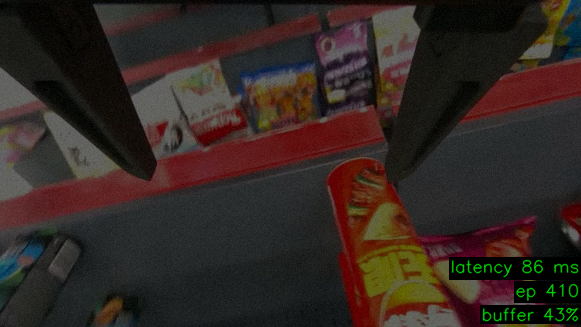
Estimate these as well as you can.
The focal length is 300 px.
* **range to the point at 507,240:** 363 millimetres.
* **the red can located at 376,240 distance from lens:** 223 millimetres.
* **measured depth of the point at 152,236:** 334 millimetres.
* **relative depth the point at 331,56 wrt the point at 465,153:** 326 millimetres.
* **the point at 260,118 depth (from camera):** 691 millimetres.
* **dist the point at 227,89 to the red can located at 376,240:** 527 millimetres.
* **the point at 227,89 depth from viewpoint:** 658 millimetres.
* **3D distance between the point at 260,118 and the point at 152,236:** 409 millimetres.
